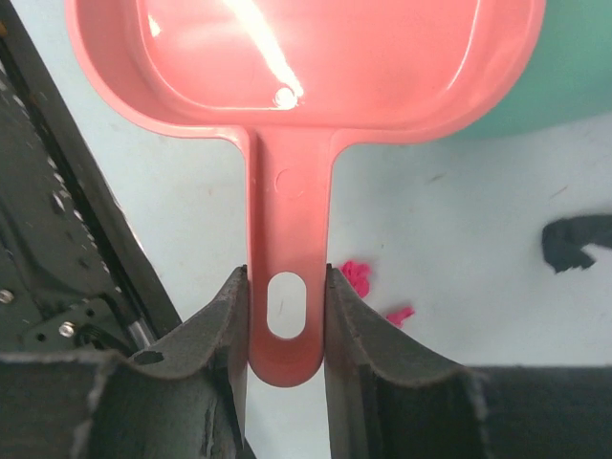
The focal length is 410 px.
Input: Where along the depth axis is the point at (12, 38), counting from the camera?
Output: 12.5in.
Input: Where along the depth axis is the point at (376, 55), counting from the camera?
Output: 5.6in.
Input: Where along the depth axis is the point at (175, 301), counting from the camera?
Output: 13.6in.
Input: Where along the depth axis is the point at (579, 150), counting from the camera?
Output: 17.2in.
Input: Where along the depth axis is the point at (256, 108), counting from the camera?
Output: 5.6in.
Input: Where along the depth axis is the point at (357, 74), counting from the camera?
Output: 5.6in.
